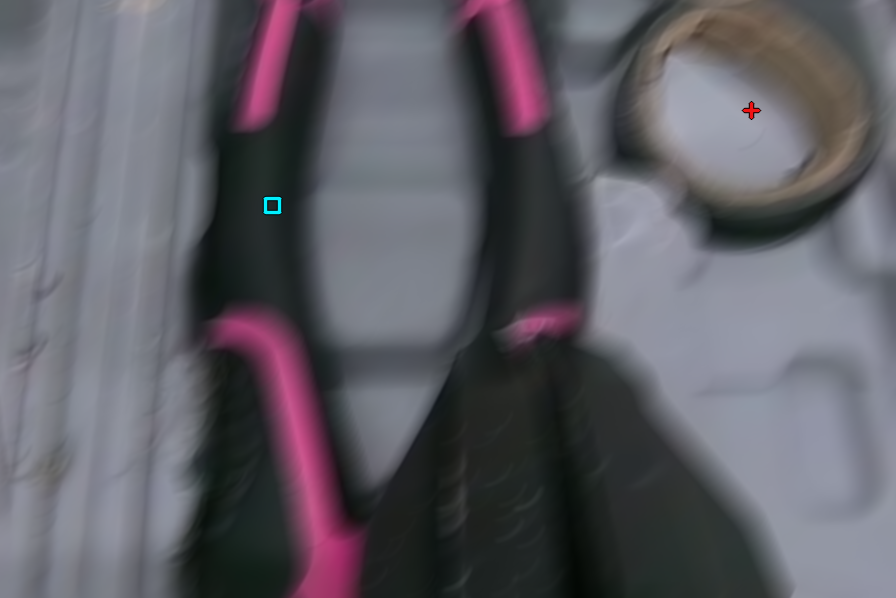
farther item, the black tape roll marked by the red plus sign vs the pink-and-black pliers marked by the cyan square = the black tape roll
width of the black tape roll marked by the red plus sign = 0.039 m
